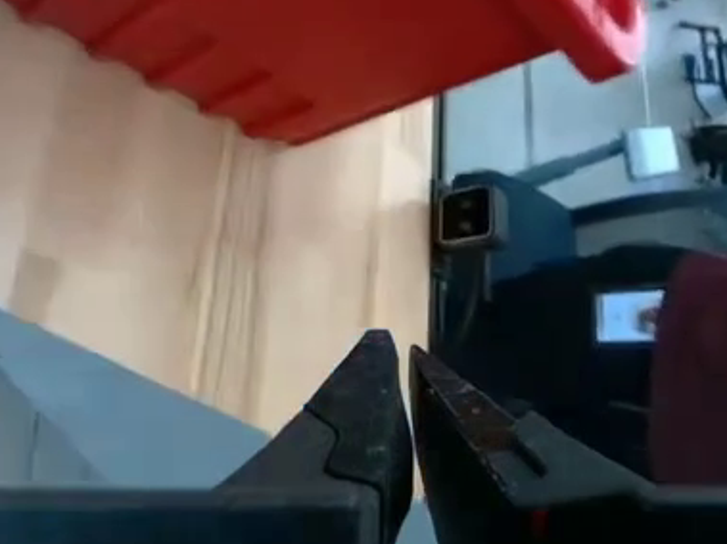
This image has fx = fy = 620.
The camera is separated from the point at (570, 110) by 281 centimeters.
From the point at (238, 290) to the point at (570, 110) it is 276 centimeters.
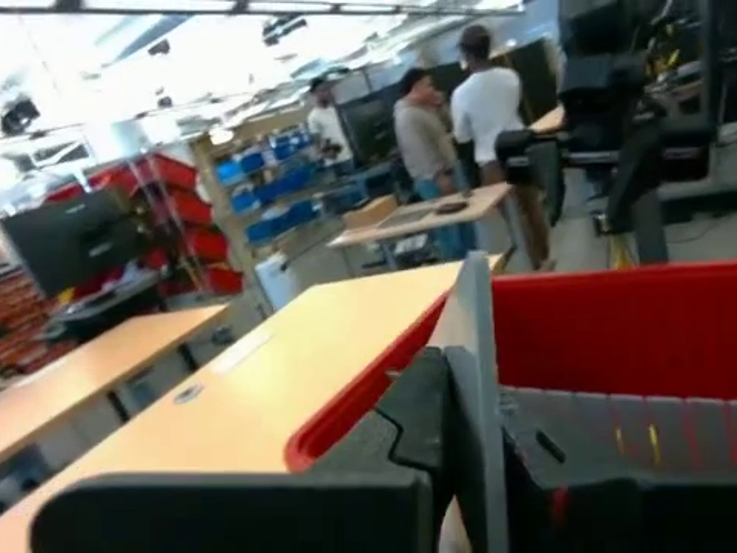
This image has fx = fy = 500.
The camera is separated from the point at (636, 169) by 41 centimeters.
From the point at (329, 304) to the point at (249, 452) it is 67 centimeters.
